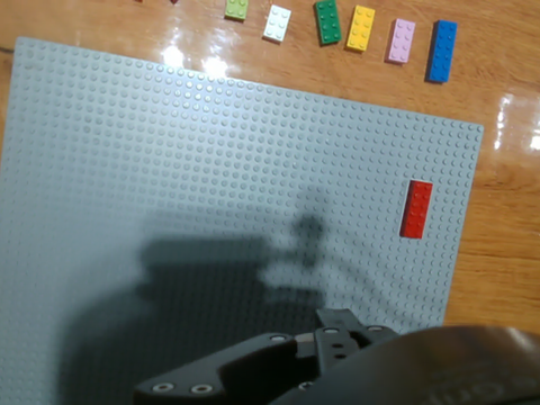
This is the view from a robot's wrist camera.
<question>If you measured straight from pixel (15, 251) to pixel (5, 257) with a ruler, what would you get? Roughly is fine. Write numbers in words.</question>
<answer>One centimetre.</answer>
<question>I want to know how far pixel (312, 233) is from the camera. Roughly is fine. Write numbers in words.</question>
<answer>Forty-three centimetres.</answer>
<question>Estimate depth: pixel (405, 34). Roughly is fine. Write numbers in words.</question>
<answer>Forty-two centimetres.</answer>
